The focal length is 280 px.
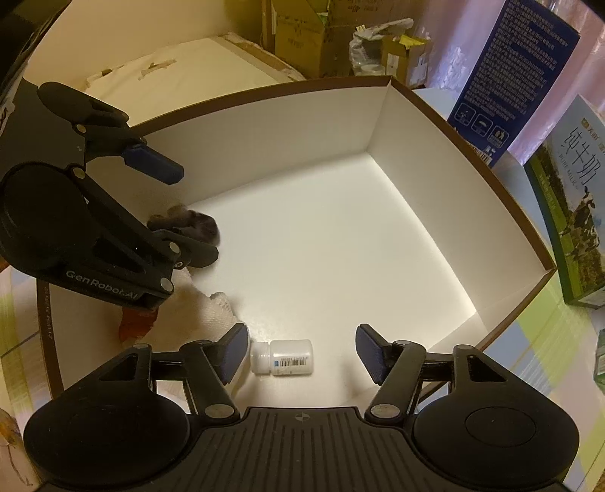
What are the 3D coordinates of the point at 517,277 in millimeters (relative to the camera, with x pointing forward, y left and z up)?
(195, -190, -13)

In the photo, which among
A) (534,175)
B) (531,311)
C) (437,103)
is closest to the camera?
(531,311)

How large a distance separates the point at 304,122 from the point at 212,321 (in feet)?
0.666

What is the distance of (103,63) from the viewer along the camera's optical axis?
2.830 feet

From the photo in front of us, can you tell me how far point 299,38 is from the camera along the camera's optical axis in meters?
0.777

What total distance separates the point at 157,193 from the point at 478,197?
0.297 metres

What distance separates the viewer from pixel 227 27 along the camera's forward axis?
1054 millimetres

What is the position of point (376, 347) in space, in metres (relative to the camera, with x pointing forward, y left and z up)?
(0.101, -0.029, -0.032)

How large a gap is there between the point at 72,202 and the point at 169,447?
0.278 ft

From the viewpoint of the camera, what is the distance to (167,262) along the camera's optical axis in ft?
0.390

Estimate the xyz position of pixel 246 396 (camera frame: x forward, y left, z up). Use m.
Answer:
(0.204, 0.043, -0.106)

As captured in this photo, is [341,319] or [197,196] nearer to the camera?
[341,319]

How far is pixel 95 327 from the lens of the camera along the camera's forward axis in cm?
17.2

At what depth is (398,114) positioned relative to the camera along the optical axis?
25.7cm

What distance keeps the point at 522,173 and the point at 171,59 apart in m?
1.353

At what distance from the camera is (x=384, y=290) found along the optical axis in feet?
0.840

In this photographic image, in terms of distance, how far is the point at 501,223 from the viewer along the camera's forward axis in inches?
7.75

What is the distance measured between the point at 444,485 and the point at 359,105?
306 millimetres

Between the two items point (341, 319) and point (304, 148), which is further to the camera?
point (304, 148)

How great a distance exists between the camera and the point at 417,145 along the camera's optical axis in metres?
0.254

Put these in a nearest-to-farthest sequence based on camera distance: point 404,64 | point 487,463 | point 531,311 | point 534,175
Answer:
point 487,463, point 531,311, point 534,175, point 404,64

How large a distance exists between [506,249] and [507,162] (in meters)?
0.311

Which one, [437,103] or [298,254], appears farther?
[437,103]
